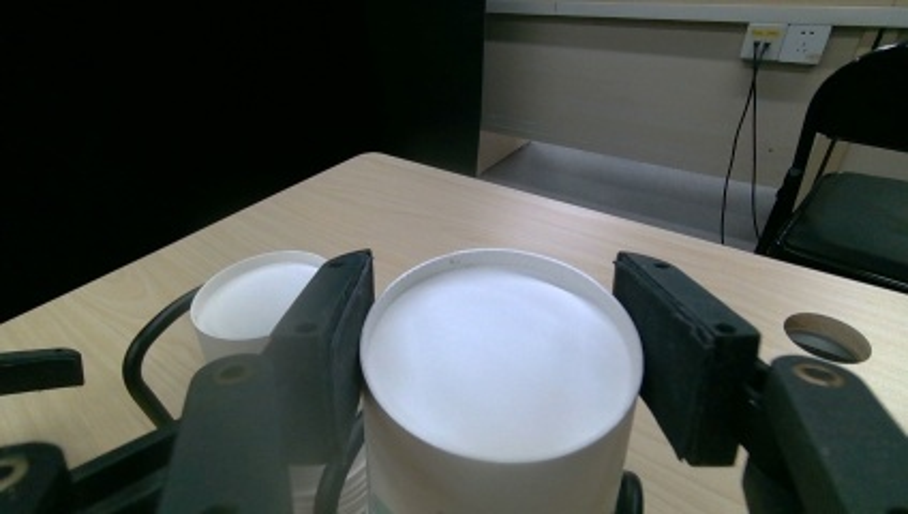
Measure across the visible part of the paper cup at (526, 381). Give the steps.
Real span ≈ 4.6 cm
Opposite edges: (367, 381), (639, 381)
Span in the image = 639 - 367 = 272 px
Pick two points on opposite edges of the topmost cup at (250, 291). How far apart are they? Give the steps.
Real span ≈ 5.0 cm
Opposite edges: (204, 356), (279, 252)
Span in the image = sqrt((279 - 204)^2 + (356 - 252)^2) = 128 px
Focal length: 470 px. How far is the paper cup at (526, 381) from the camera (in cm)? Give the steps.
Depth = focal length * real span / span in the image = 470 * 4.6 / 272 = 7.9 cm
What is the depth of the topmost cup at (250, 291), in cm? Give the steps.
Depth = focal length * real span / span in the image = 470 * 5.0 / 128 = 18.4 cm
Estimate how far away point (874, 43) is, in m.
1.036
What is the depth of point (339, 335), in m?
0.074
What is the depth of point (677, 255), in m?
0.412
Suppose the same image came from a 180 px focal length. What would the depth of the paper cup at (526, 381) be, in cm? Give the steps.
Depth = focal length * real span / span in the image = 180 * 4.6 / 272 = 3.0 cm
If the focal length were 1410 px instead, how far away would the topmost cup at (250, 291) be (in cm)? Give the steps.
Depth = focal length * real span / span in the image = 1410 * 5.0 / 128 = 55.1 cm
